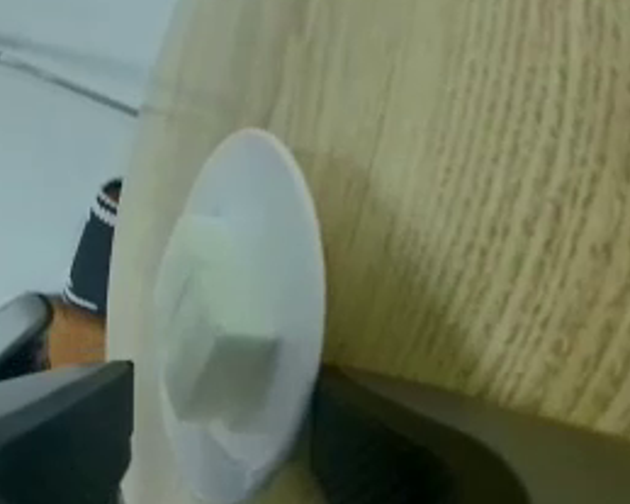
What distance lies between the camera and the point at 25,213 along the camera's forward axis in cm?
87.9

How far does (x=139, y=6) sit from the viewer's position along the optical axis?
57.6 centimetres

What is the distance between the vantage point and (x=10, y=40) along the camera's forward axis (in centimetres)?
51.0

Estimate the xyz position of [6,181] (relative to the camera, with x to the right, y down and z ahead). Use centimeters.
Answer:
(-83.8, -17.2, 76.8)

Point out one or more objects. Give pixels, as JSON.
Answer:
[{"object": "plate", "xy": [229, 283]}, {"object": "food", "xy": [234, 349]}]

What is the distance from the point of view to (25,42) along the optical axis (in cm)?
52.8

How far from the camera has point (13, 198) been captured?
32.34 inches

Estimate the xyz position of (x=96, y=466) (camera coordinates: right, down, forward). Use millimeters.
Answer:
(-48, 53, 72)

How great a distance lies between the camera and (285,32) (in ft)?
0.53

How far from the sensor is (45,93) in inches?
25.03

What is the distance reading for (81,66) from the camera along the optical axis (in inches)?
24.70
